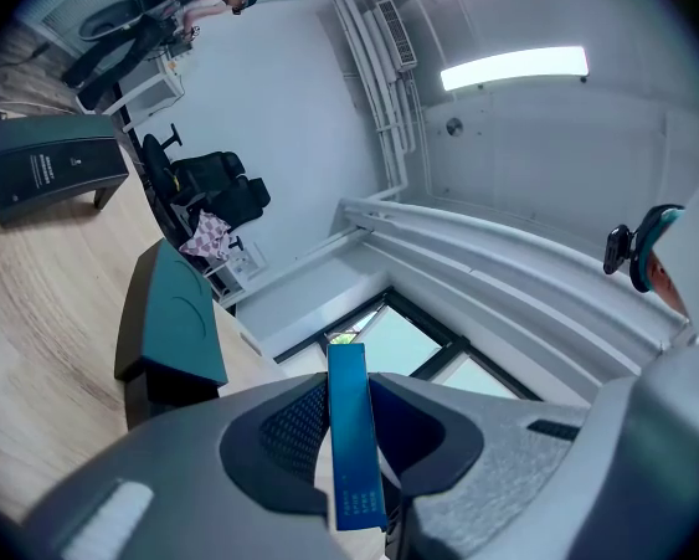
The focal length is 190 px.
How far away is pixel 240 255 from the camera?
1860 millimetres

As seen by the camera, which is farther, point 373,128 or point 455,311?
point 373,128

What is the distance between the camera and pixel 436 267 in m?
1.581

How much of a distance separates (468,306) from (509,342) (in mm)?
381

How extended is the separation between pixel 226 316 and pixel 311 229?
2.164m

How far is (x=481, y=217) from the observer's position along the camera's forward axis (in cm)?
185.5

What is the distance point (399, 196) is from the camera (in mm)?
2502

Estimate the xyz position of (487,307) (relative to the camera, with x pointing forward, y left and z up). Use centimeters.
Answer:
(115.8, -98.4, -19.2)

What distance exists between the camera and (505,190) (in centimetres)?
161.7

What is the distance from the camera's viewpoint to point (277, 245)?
239.0 cm

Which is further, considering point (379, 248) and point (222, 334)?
point (379, 248)

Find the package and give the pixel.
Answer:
[358, 466]

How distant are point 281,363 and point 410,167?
9.693ft

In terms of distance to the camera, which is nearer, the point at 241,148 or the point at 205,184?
the point at 205,184

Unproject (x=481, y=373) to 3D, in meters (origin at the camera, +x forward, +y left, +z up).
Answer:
(1.129, -0.969, -0.684)

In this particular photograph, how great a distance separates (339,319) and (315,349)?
37.5 cm

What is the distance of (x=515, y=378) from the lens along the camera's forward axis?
3.146ft

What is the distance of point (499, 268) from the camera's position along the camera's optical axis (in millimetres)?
983
